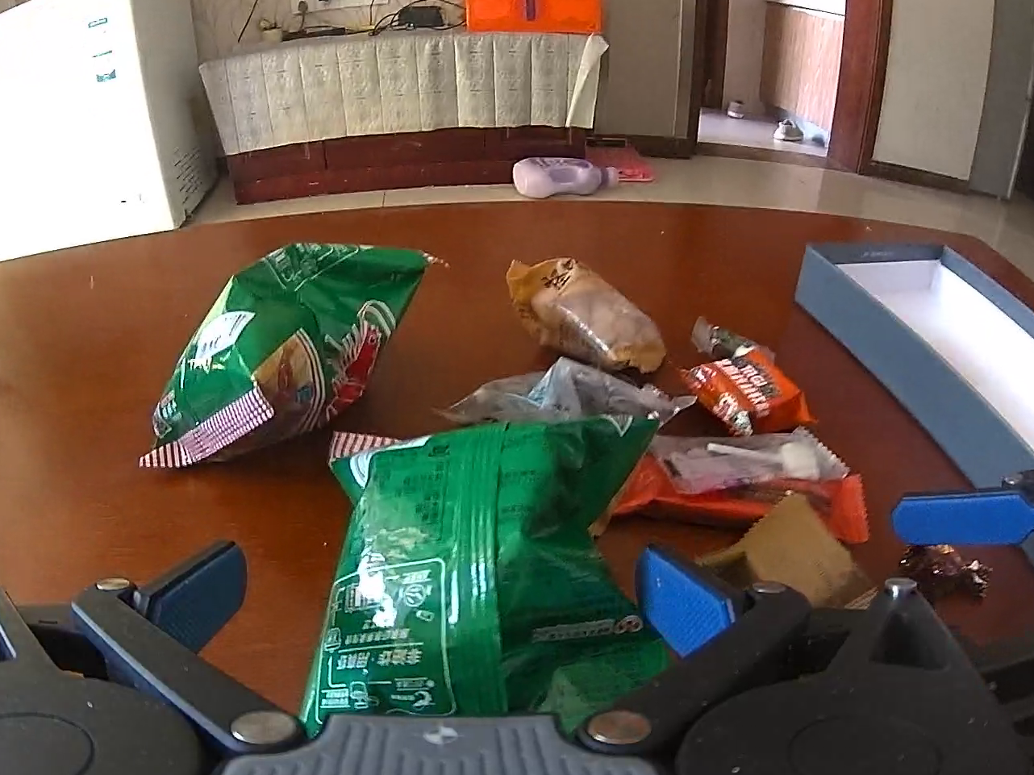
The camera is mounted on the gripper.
The real-world distance between the nut bag seen at [567, 307] and the green packet seen at [285, 347] is approximately 14 cm.
A grasp on the nut bag seen at [567, 307] requires a jaw opening of about 4 cm.
By my estimate, the nut bag seen at [567, 307] is 28 cm from the camera.
Taking its longest dimension, the nut bag seen at [567, 307] measures about 9 cm.
The distance from the camera to the green packet seen at [285, 347] comes out to 20 cm.
